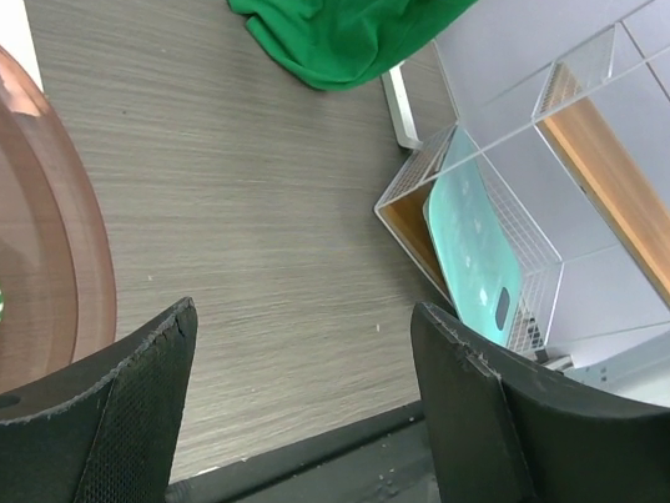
> i need the depth for pixel (44,401)
Use a full sentence.
The distance from the camera to pixel (44,401) comes out to 7 cm.
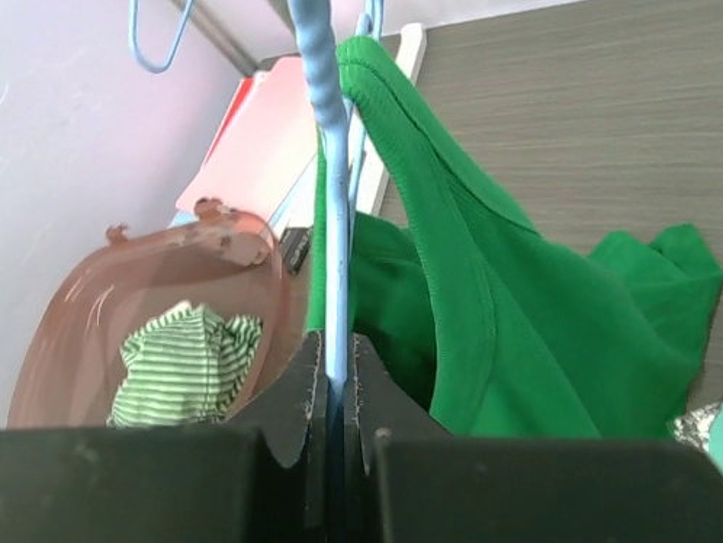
> i need the depth for pixel (706,170)
Use a full sentence.
The distance from the camera to pixel (706,170) comes out to 51 cm.
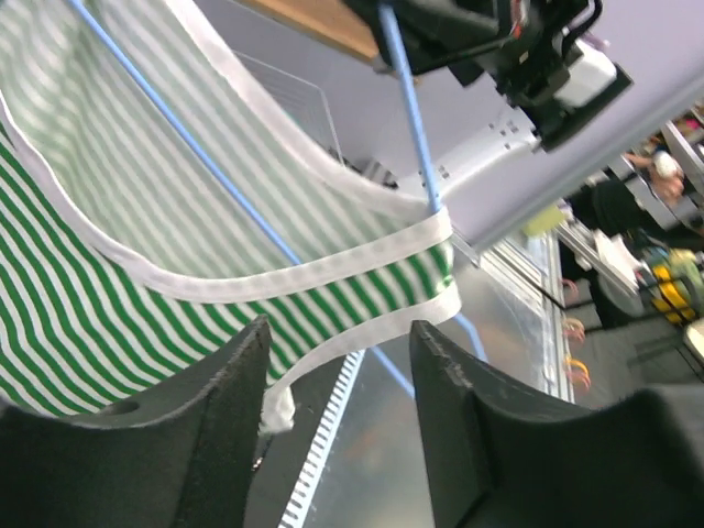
> i need the depth for pixel (574,336)
Use a full sentence.
The distance from the camera to pixel (574,336) comes out to 100 cm.
